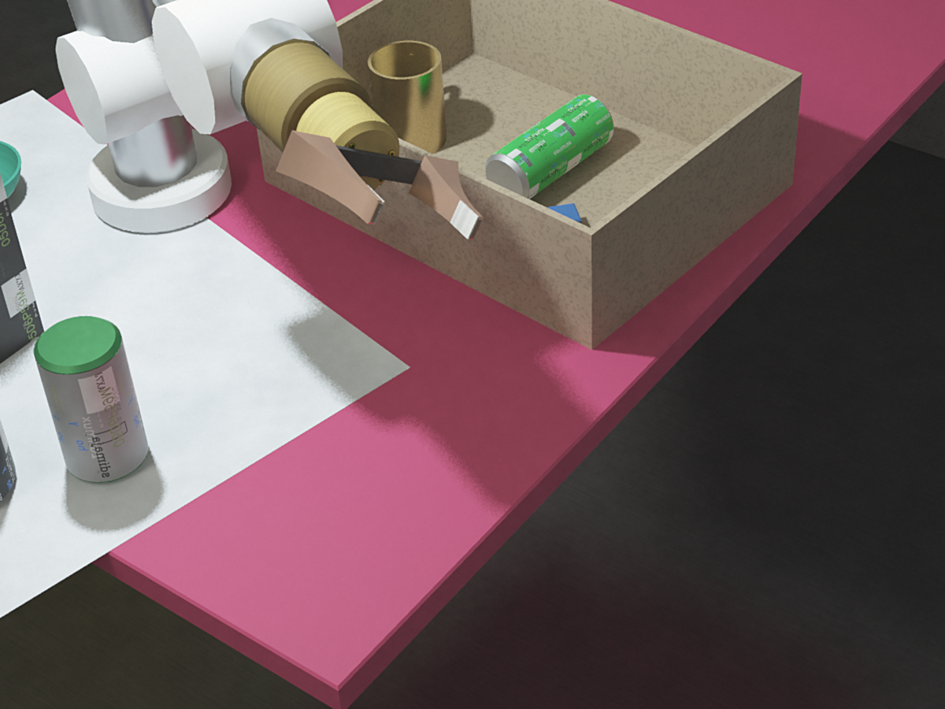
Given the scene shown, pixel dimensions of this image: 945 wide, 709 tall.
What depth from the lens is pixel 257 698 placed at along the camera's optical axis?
1986 millimetres

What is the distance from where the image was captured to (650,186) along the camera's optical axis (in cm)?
138.9

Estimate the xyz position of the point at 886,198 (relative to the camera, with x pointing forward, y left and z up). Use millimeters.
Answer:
(2662, -649, 245)

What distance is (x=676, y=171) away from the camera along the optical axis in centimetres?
140.5

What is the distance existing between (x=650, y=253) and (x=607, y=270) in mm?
62

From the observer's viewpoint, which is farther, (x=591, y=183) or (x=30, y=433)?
(x=591, y=183)

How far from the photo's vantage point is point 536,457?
1.329m

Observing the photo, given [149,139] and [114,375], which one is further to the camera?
[149,139]

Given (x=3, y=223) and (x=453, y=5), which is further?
(x=453, y=5)

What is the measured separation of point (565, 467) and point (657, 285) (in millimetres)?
212

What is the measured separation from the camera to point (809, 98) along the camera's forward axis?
1694 mm

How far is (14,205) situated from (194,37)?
460 mm

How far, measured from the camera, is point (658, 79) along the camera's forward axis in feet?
5.319

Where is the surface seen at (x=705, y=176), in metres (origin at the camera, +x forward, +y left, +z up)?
(1.447, -0.198, 0.152)

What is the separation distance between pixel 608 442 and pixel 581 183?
0.741m

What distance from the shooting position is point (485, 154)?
1642mm

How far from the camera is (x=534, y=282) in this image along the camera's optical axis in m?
1.426
